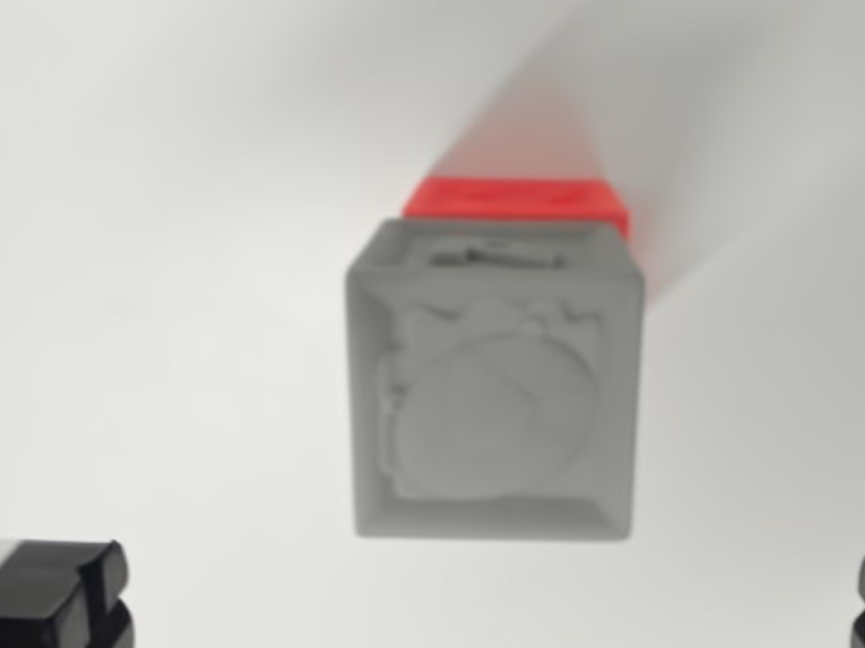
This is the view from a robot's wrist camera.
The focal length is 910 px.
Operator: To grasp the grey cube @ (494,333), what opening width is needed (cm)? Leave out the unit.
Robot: 5.3
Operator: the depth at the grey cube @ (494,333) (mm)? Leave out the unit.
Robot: 168
